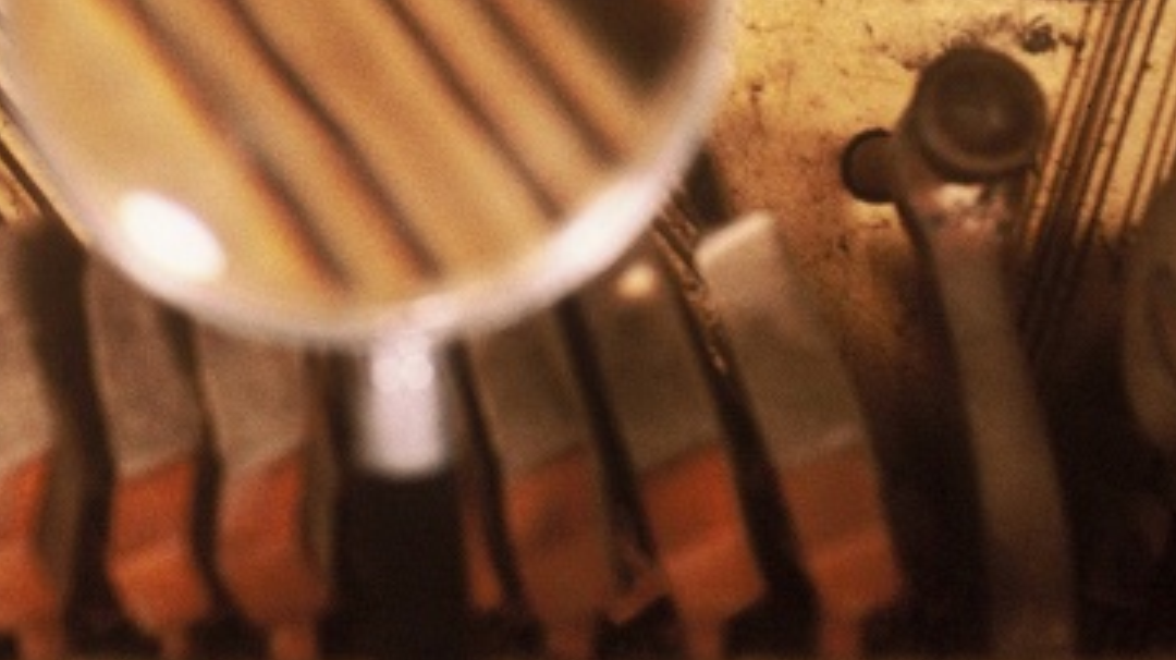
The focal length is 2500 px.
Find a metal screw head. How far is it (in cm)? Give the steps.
Location: (975, 115)
Edge pixels: (916, 83), (1040, 151)
Span in the image = sqrt((1040 - 916)^2 + (151 - 83)^2) = 141 px
Physical span ≈ 1.8 cm
Distance = focal length * physical span / span in the image = 2500 * 1.8 / 141 = 31.9 cm
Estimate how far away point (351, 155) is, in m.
0.229
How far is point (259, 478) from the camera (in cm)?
29.9
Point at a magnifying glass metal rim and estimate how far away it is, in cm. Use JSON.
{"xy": [586, 220], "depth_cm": 22.5}
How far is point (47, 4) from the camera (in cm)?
22.9
